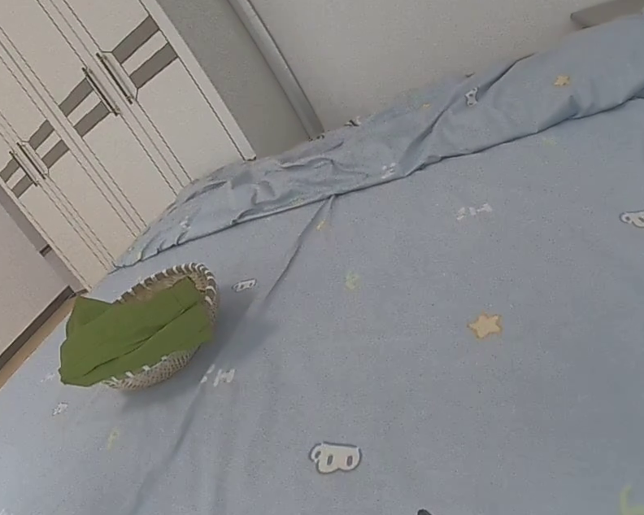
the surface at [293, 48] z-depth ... 1806 millimeters
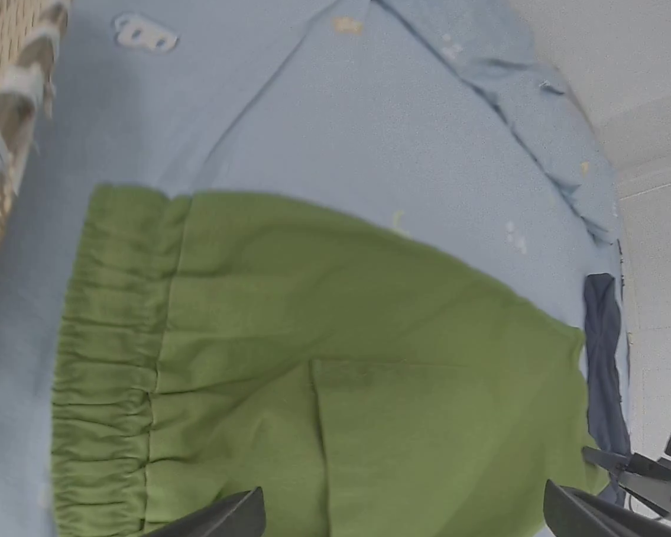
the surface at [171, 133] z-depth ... 166 millimeters
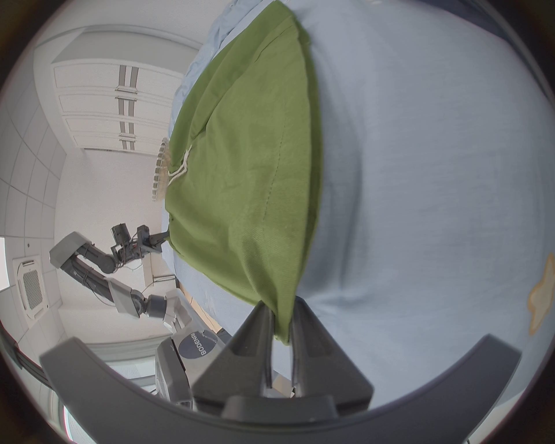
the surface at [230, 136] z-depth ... 149 millimeters
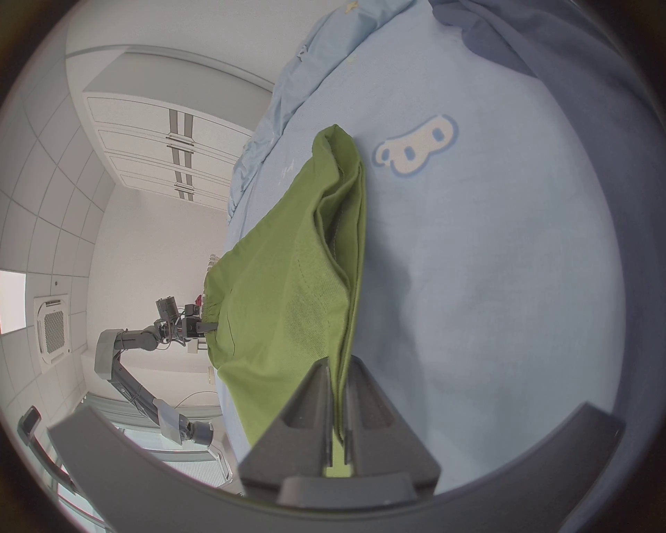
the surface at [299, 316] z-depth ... 105 millimeters
